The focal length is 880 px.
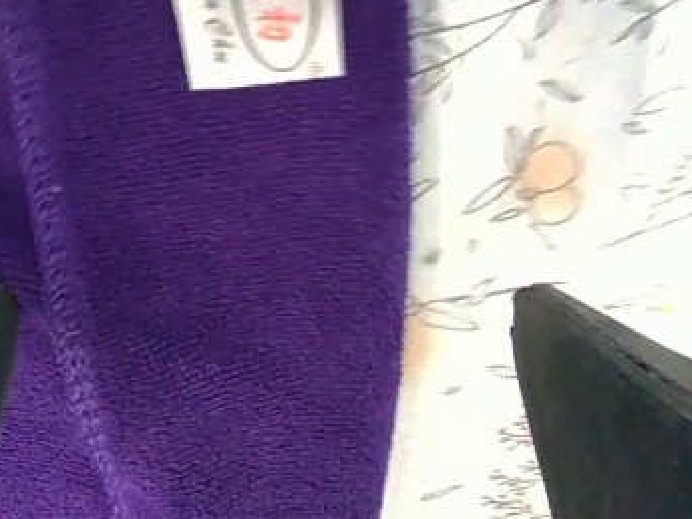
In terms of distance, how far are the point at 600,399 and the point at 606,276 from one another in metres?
0.058

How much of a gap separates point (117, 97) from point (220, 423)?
59 millimetres

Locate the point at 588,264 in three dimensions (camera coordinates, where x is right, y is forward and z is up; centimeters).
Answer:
(4.4, 16.7, -0.1)

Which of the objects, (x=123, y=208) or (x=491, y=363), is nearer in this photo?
(x=123, y=208)

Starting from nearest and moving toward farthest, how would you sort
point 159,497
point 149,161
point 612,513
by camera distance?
point 612,513, point 149,161, point 159,497

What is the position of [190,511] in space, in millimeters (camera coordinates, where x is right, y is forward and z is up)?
(-28, 158, -45)

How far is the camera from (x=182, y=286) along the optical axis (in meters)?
0.142

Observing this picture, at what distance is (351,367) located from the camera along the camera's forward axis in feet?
0.504

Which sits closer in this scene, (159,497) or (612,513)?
(612,513)

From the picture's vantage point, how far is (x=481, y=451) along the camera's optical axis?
0.185 m

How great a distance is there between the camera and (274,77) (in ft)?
0.431

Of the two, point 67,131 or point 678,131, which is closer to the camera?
point 67,131

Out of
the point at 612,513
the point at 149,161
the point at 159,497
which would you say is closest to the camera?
the point at 612,513

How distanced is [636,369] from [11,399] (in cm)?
10.8

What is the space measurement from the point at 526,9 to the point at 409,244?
4.3 centimetres

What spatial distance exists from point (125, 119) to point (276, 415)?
0.057 meters

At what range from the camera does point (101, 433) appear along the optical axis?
15.1cm

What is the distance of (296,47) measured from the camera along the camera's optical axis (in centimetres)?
13.0

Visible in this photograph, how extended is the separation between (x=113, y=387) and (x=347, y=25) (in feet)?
0.235

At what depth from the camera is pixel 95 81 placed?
0.424 feet

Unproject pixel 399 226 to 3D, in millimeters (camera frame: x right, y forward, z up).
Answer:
(8, 147, 6)

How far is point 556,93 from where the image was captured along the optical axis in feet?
0.493

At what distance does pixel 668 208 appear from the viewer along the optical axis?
16.4cm
